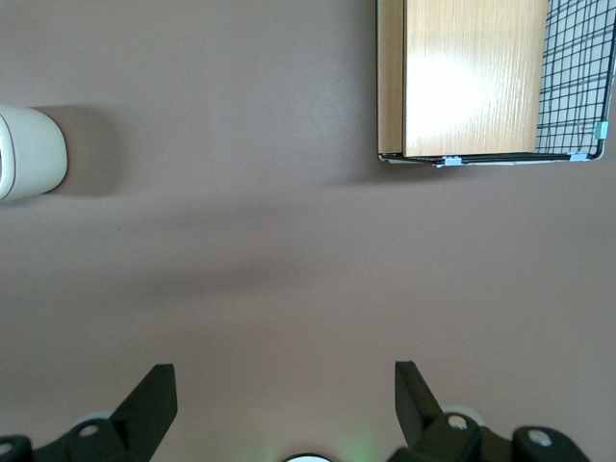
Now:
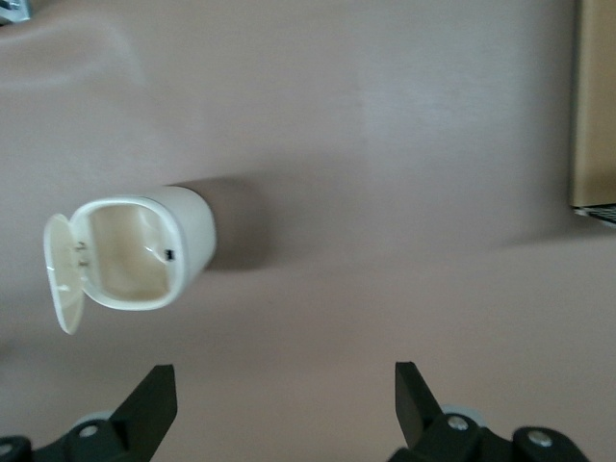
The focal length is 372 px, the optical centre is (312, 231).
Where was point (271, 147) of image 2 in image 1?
[123, 82]
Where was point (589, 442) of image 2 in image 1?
hidden
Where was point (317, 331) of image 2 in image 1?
[163, 259]
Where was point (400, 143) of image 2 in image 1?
[238, 89]
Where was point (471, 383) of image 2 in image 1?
[301, 312]
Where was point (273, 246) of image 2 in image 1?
[123, 176]
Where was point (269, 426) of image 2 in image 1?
[117, 355]
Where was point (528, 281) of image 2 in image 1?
[347, 219]
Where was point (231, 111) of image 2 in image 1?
[85, 44]
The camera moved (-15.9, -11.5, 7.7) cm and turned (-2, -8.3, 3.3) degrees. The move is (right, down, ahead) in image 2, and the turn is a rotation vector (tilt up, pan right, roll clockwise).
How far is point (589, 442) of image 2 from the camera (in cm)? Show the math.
In image 1: hidden, so can't triangulate
Estimated depth ~ 56.2 cm
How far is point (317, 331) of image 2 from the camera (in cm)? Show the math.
In image 1: (163, 259)
Lens distortion: small
With the camera's turn undone = (163, 259) rotated by (2, 8.3, -3.3) degrees = (224, 252)
Shift in x = 224 - 317 = -93 px
Pixels from centre = 224 - 312 = -88 px
Depth = (focal length * move right - pixels from centre * move ahead) / shift = (372 * (-15.9) - (-88) * 7.7) / (-93) = (-5914.8 - (-677.6)) / (-93) = -5237.2 / (-93) = 56.3 cm
